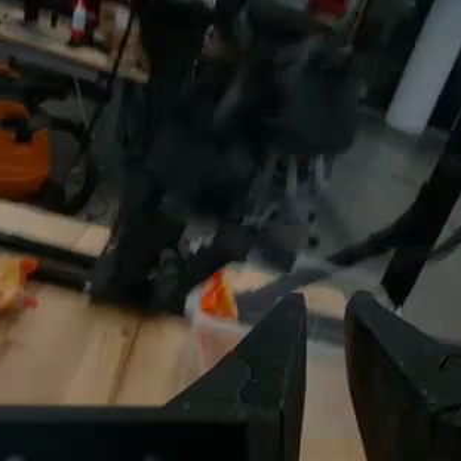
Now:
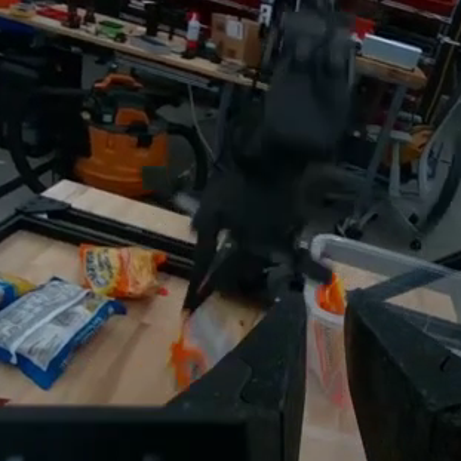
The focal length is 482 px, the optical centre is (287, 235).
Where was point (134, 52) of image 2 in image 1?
[10, 39]
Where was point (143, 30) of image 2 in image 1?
[20, 15]
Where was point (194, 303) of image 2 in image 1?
moved
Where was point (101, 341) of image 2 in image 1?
out of view
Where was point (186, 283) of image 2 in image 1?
[59, 292]
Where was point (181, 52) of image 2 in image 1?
[65, 42]
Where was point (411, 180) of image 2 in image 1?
[307, 177]
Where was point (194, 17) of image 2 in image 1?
[80, 4]
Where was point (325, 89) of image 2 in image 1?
moved
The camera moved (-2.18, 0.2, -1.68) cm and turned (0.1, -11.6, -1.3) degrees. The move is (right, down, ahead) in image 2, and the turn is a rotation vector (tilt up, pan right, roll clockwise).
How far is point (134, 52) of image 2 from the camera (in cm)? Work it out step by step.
In image 1: (10, 39)
Lens distortion: small
Corrected for the turn = (10, 39) rotated by (-0.1, 11.6, 1.3) degrees = (132, 52)
Parallax in x = 132 - 134 = -2 px, too small to triangulate
Depth ≈ 262.3 cm
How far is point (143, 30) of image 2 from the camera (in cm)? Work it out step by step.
In image 1: (20, 15)
Lens distortion: small
Corrected for the turn = (20, 15) rotated by (-0.1, 11.6, 1.3) degrees = (141, 30)
Parallax in x = 141 - 143 = -2 px, too small to triangulate
Depth ≈ 301.8 cm
